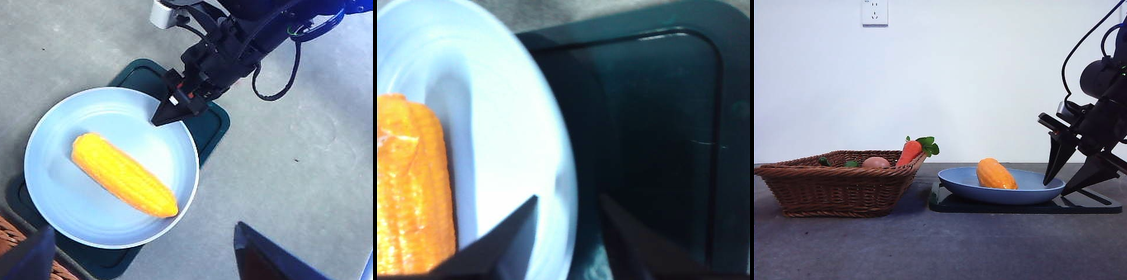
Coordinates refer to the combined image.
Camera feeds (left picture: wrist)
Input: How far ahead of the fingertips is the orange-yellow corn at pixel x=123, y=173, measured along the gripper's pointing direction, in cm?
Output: 26.6
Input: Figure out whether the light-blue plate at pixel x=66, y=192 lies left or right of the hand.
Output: left
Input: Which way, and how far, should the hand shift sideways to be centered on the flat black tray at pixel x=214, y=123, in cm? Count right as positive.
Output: 9.0
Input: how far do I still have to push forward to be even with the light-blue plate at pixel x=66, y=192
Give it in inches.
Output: 11.4
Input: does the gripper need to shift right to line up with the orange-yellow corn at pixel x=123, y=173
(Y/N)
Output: N
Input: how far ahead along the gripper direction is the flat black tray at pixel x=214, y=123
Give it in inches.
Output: 14.7
